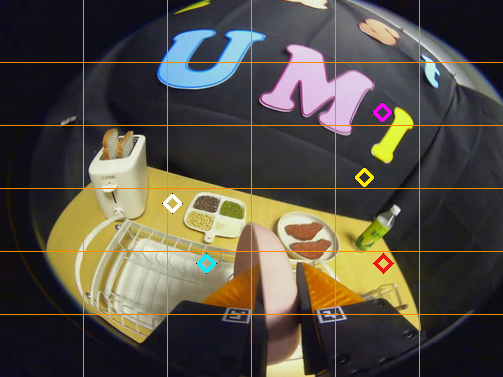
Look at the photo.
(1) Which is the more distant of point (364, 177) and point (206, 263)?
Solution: point (364, 177)
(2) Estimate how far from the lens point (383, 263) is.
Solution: 0.423 metres
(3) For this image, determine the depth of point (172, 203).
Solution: 0.459 metres
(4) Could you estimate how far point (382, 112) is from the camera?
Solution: 0.466 metres
